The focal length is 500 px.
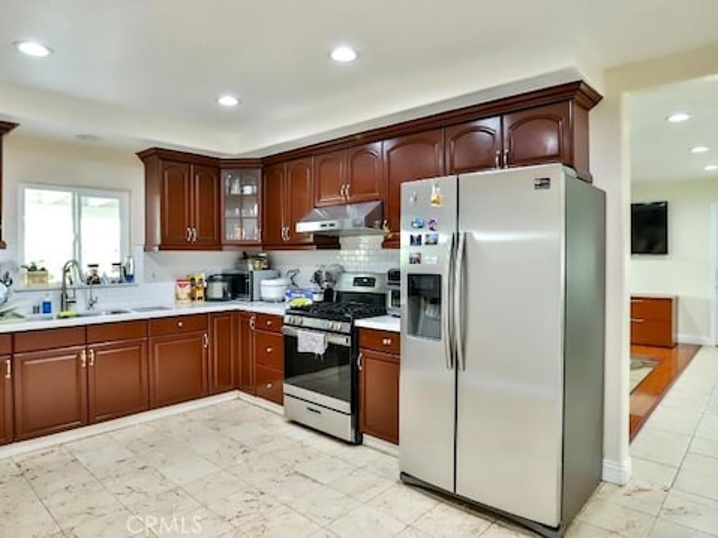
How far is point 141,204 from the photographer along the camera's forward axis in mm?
4664

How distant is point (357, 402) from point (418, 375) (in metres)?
0.83

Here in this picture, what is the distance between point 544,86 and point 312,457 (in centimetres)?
277

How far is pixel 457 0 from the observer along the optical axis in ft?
7.46

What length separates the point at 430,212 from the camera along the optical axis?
2.85 meters

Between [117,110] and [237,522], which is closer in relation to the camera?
[237,522]

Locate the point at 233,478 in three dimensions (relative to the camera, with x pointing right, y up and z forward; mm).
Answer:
(-781, -1299, 3059)

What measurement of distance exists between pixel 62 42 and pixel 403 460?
10.0 ft

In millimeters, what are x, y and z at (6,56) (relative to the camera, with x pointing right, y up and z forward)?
(-2044, 1234, 2844)

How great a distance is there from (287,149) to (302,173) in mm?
252

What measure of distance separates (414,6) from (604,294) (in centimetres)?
196

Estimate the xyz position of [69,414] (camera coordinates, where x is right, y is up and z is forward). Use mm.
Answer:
(-2143, -1076, 3637)

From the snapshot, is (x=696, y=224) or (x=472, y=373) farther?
(x=696, y=224)

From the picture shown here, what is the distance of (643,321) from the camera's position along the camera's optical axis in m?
7.39

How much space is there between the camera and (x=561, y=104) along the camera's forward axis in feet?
9.46

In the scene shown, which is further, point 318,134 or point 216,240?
point 216,240

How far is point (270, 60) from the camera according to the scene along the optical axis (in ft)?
9.82

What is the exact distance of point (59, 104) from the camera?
3.61m

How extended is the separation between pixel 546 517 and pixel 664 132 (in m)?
3.73

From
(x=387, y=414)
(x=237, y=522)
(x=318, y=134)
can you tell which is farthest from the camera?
(x=318, y=134)

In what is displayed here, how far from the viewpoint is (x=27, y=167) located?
13.0 feet

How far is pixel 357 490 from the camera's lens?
2922 millimetres

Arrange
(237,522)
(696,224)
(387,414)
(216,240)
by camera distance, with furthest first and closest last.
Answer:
(696,224) → (216,240) → (387,414) → (237,522)
